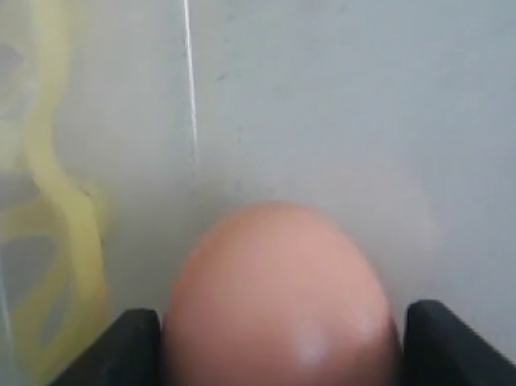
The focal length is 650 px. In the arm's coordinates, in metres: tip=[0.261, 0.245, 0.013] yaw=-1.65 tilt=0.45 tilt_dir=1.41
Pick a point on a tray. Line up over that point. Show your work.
Tray: at (69, 238)
Going straight down, the gripper lands at: (282, 354)
Error right in the image ≈ -0.046 m
Error up in the image ≈ 0.014 m
Image right, in the arm's axes = (cos(yaw), sin(yaw)) = (cos(-1.65), sin(-1.65)) = (-0.079, -0.997)
Image up, in the arm's axes = (-sin(yaw), cos(yaw)) = (0.997, -0.079)
Move = error right × image right + error up × image up = -0.046 × (-0.079, -0.997) + 0.014 × (0.997, -0.079) = (0.018, 0.045) m
New position = tip + move = (0.261, 0.245) + (0.018, 0.045) = (0.279, 0.290) m
Distance to move = √(0.018² + 0.045²) = 0.048 m
Lined up already (within 0.02 m)? 0.048 ≥ 0.02, so no
